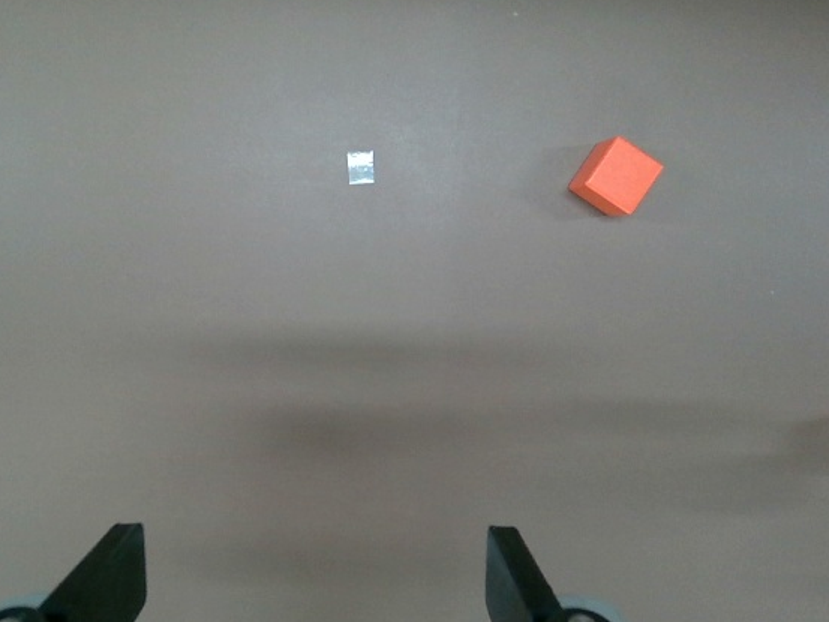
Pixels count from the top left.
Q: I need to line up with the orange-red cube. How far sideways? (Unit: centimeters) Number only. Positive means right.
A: +23.5
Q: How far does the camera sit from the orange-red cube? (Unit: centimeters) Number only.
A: 49.5
